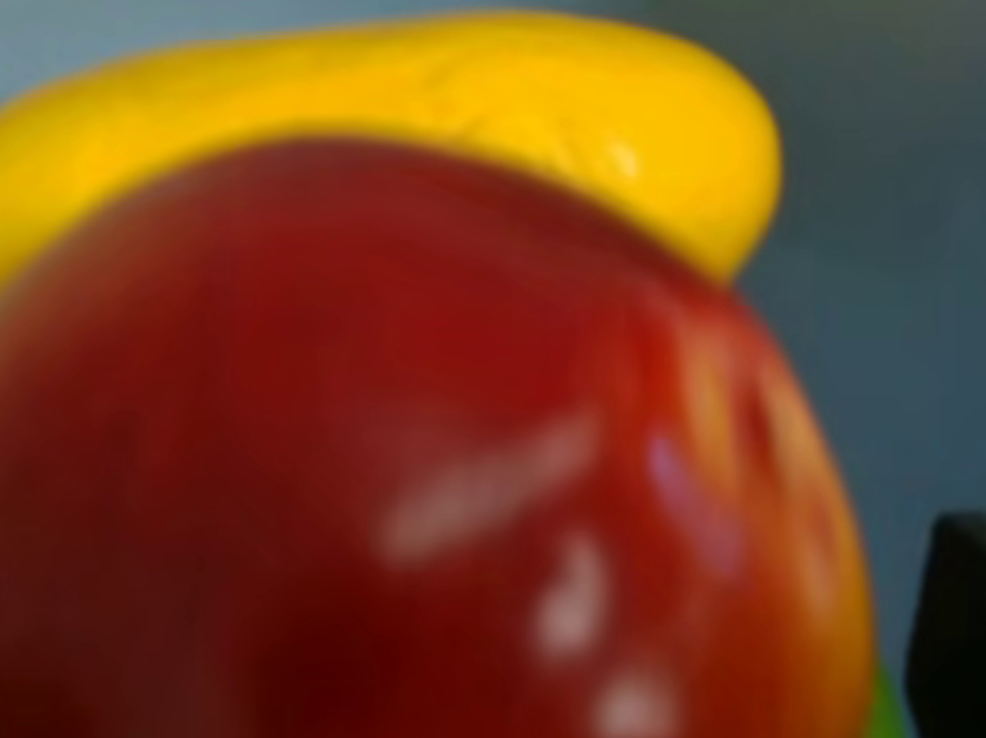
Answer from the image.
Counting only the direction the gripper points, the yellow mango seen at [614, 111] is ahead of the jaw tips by 61 mm.
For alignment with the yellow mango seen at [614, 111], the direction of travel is right.
